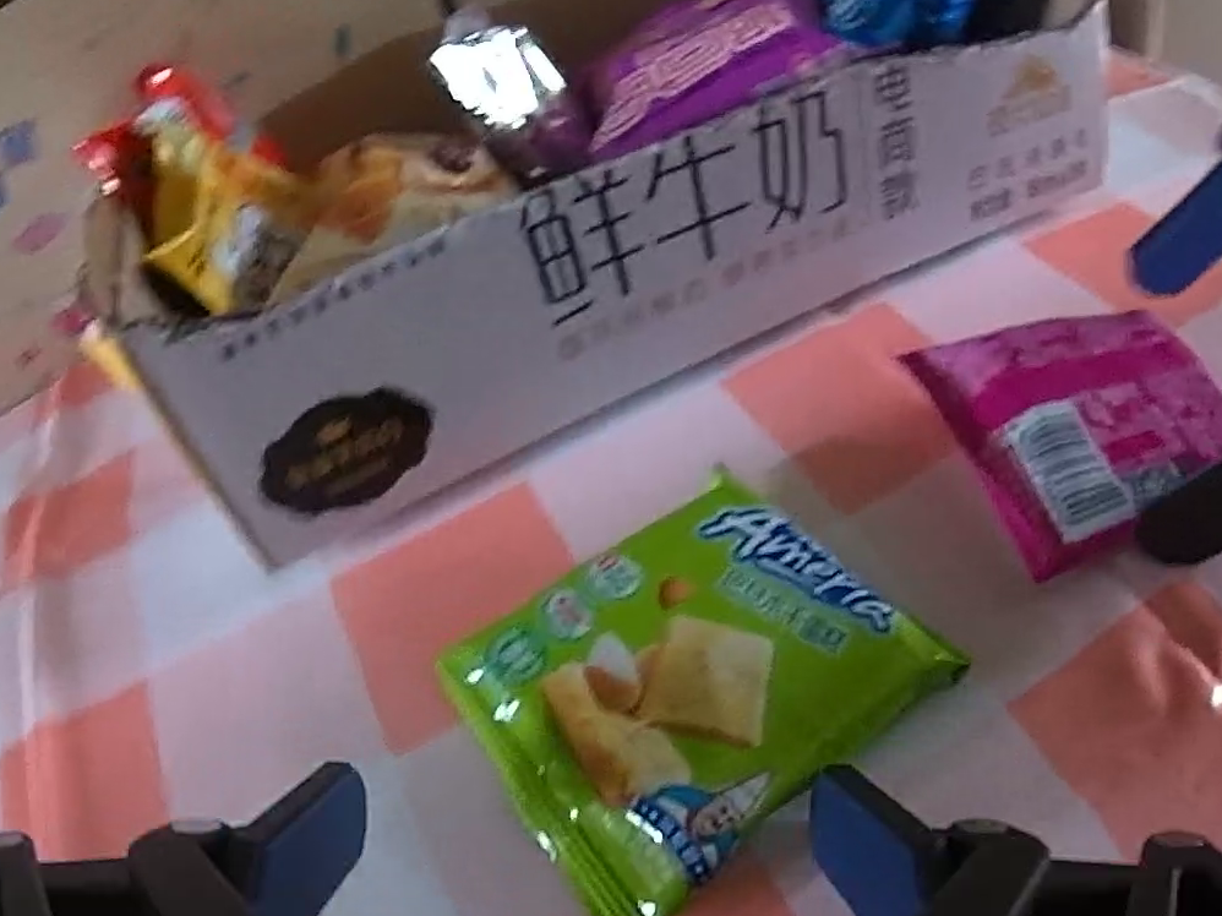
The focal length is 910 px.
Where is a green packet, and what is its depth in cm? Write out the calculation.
Position in the image: (676, 690)
Edges: (520, 818), (831, 554)
Size in pixels = √((831 − 520)² + (818 − 554)²) = 408 px
Real size ≈ 7.7 cm
Distance = focal length × real size ÷ size in pixels = 910 × 7.7 ÷ 408 = 17.2 cm
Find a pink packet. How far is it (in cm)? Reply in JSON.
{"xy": [1078, 418], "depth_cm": 17.4}
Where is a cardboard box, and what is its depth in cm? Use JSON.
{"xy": [323, 413], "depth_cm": 19.0}
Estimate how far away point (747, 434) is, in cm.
21.6
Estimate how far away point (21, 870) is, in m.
0.079
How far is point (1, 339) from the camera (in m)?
0.320
